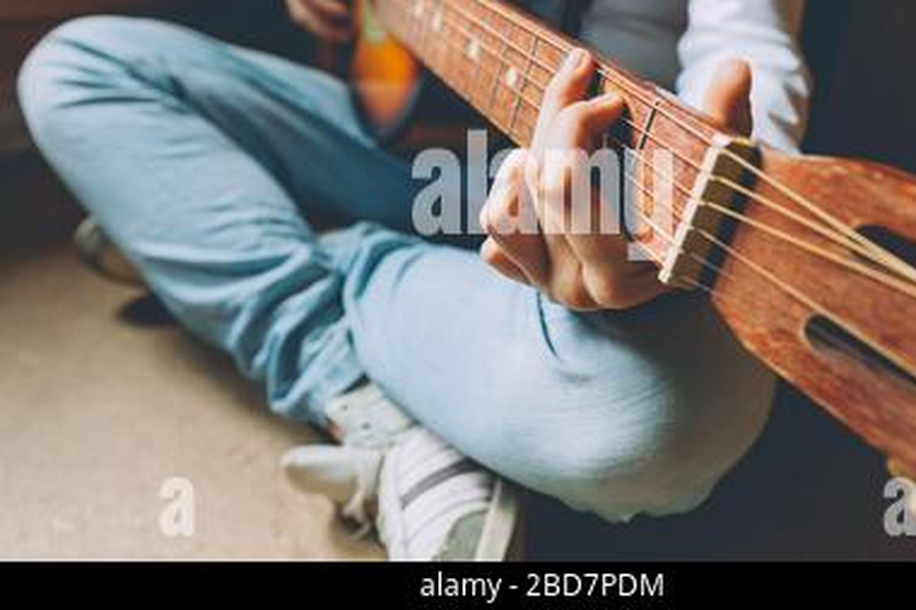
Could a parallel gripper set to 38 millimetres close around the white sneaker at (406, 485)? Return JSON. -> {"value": false}
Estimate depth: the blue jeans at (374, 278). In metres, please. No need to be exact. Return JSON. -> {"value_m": 1.10}
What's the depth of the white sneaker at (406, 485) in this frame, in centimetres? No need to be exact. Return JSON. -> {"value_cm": 103}
